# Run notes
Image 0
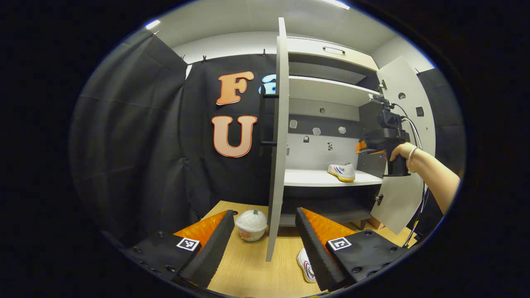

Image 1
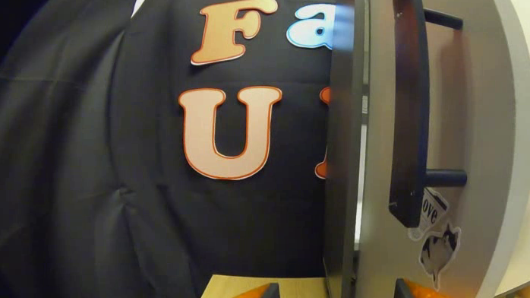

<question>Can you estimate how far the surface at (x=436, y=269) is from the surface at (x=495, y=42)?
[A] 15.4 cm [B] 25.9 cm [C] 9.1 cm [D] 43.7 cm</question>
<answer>[A] 15.4 cm</answer>
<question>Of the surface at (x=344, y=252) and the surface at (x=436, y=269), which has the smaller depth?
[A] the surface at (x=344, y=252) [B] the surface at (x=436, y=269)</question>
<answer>[B] the surface at (x=436, y=269)</answer>
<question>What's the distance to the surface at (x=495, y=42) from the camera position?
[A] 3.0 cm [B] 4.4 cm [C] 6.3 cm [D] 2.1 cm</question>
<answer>[C] 6.3 cm</answer>
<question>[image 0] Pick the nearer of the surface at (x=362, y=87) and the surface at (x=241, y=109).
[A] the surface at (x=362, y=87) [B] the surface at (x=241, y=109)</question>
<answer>[A] the surface at (x=362, y=87)</answer>
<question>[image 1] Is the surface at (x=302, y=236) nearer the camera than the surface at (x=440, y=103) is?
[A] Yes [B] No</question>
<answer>[B] No</answer>
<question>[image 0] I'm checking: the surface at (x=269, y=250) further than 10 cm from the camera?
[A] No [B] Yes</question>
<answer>[B] Yes</answer>
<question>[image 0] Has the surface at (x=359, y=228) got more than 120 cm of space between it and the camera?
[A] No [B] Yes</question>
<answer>[A] No</answer>
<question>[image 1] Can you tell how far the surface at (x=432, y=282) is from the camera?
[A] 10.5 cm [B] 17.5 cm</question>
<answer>[A] 10.5 cm</answer>
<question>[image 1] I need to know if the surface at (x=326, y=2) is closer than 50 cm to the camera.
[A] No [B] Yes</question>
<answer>[A] No</answer>
